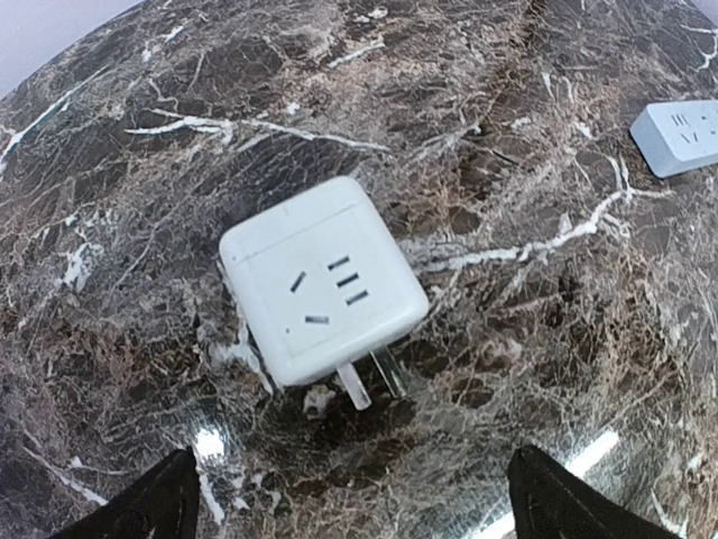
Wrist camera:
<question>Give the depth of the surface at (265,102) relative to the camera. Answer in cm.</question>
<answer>Approximately 21.3cm.</answer>
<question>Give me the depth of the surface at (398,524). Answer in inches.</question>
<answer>Approximately 5.8in.</answer>
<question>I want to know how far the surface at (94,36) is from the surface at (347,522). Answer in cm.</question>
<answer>Approximately 41.5cm.</answer>
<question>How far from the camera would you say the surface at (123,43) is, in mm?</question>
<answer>Approximately 244mm.</answer>
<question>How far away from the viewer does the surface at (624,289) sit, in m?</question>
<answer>Approximately 0.174m.</answer>
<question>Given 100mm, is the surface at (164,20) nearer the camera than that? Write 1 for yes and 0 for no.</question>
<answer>0</answer>
